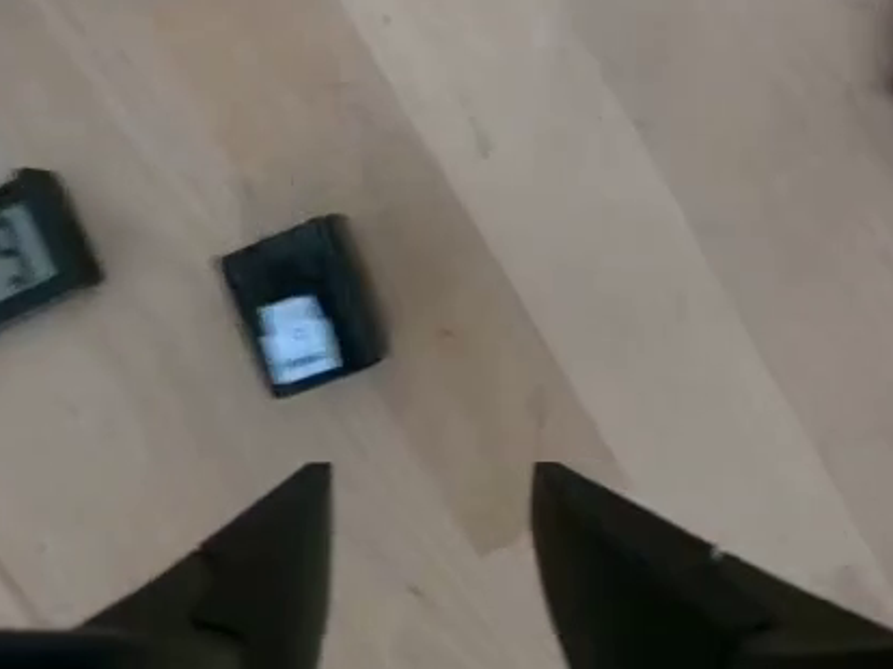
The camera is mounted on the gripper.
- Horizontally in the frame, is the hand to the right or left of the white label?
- Right
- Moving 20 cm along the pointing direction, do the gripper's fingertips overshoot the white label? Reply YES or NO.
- YES
